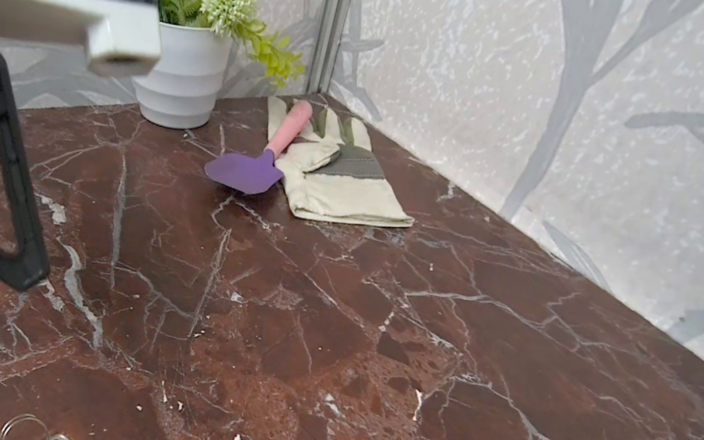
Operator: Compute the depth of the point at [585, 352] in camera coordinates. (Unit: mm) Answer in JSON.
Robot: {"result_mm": 453}
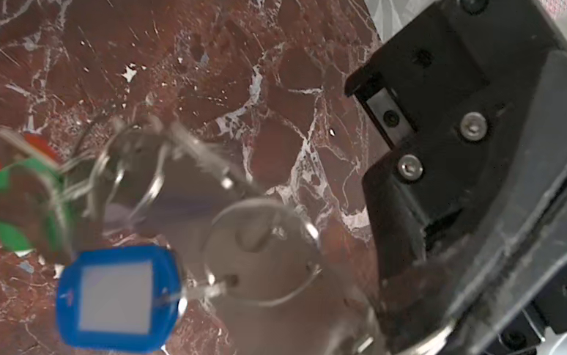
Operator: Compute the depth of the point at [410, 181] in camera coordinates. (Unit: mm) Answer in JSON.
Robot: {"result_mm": 141}
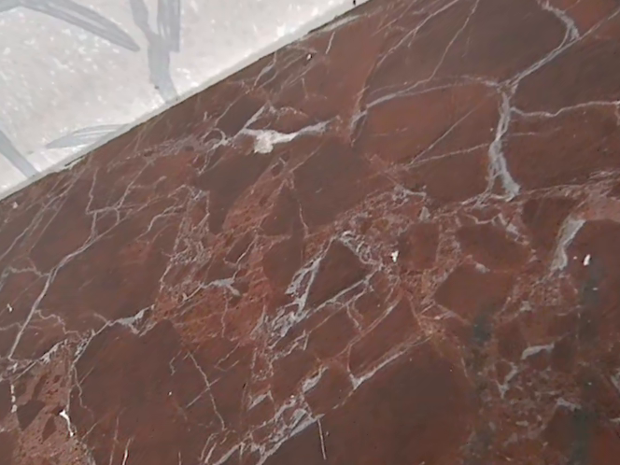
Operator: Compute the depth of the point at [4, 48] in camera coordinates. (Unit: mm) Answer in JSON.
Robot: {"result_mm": 603}
